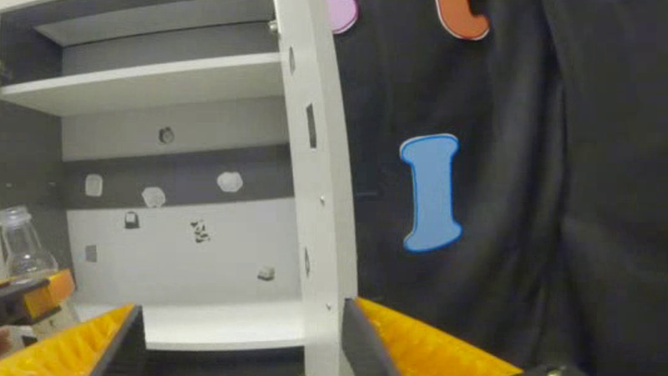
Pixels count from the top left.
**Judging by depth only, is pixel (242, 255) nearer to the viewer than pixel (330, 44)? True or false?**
False.

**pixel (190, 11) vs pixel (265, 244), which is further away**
Pixel (265, 244).

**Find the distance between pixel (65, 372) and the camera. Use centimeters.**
8.6 cm.

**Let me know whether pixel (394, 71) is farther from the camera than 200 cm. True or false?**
False.

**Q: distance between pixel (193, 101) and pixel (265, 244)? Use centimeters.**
36.6 cm.

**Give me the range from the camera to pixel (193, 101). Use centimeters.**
75.5 cm.

